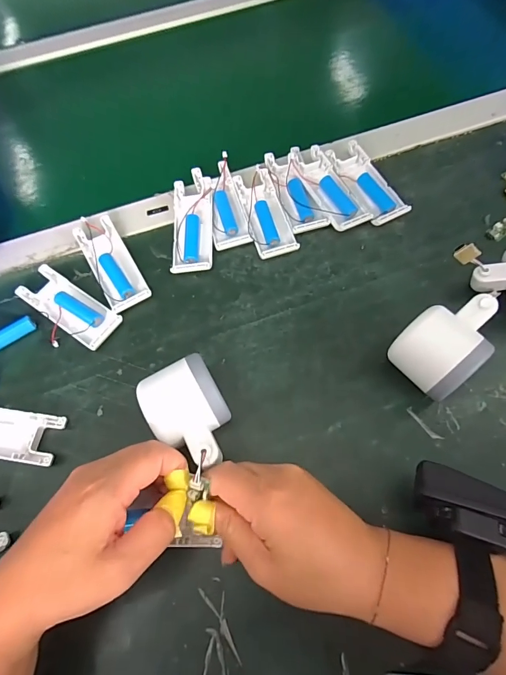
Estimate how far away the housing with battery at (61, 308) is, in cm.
35.9
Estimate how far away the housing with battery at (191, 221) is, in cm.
39.3
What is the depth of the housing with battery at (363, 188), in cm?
40.6
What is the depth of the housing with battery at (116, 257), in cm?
37.5
